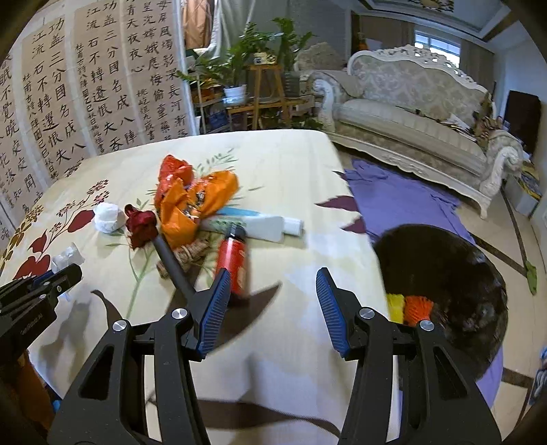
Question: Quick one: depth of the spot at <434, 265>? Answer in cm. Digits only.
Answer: 29.5

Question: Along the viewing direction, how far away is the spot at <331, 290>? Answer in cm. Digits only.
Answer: 9.4

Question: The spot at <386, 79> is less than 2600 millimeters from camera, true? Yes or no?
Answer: yes

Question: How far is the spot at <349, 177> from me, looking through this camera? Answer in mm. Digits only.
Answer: 1415

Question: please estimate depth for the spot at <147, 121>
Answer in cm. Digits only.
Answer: 90.4

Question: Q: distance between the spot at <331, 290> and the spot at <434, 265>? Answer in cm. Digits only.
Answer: 33.2

